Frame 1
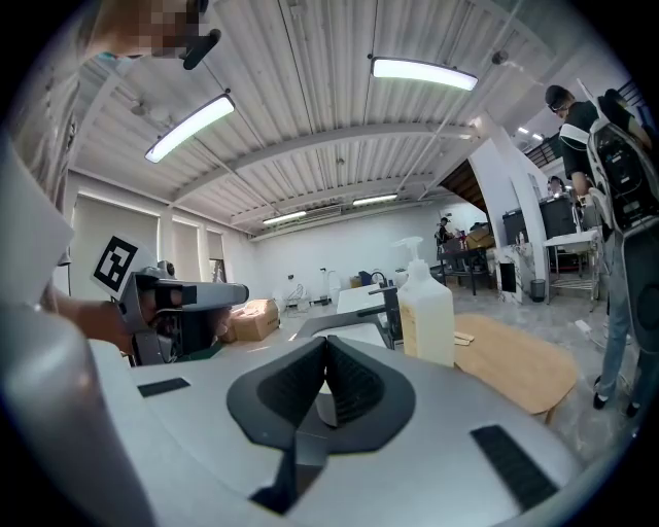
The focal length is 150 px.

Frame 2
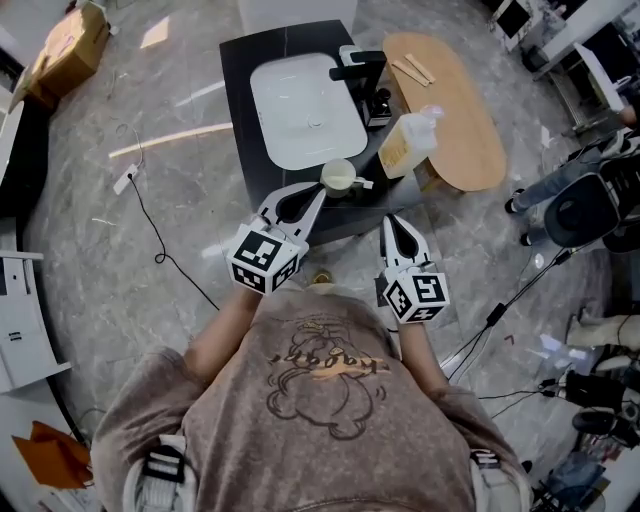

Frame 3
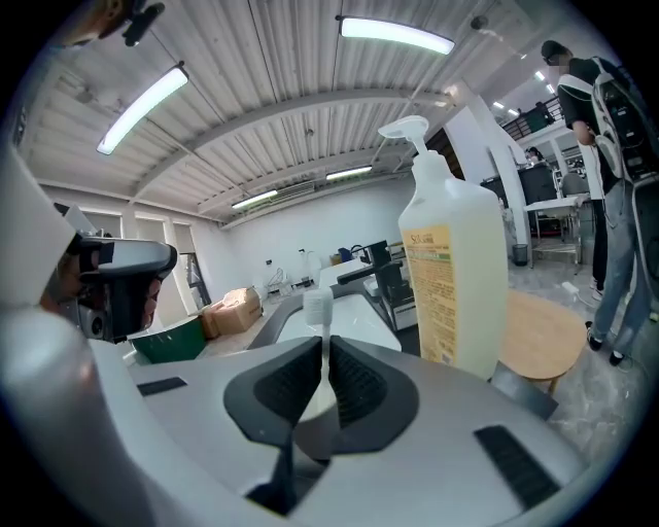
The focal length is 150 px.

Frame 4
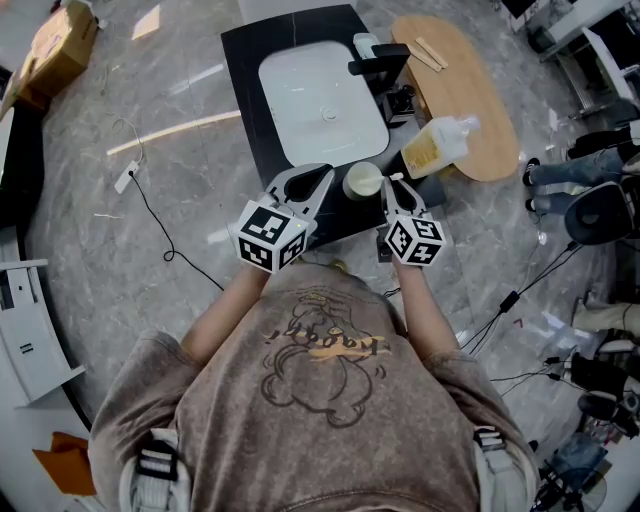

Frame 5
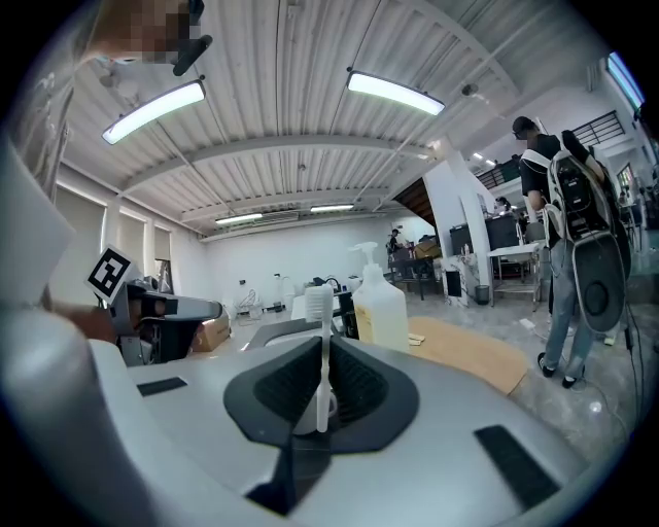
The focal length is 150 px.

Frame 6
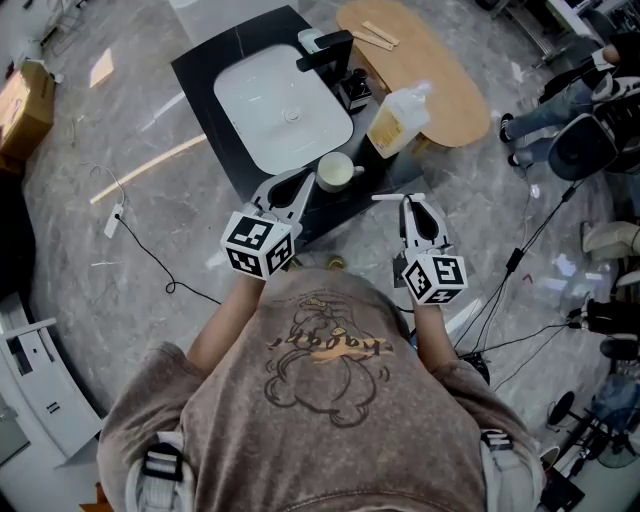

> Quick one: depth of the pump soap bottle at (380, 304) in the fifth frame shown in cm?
Somewhere near 24 centimetres.
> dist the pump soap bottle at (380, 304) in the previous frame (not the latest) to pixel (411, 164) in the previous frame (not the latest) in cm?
I get 381 centimetres.
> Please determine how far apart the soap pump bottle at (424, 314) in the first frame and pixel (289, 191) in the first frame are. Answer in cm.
My estimate is 366 centimetres.
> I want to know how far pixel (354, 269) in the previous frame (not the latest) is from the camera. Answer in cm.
Its depth is about 497 centimetres.
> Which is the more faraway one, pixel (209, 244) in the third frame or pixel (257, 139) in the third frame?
Pixel (209, 244) in the third frame lies farther out.
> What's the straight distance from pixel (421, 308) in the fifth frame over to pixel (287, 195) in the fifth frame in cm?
Around 373 centimetres.
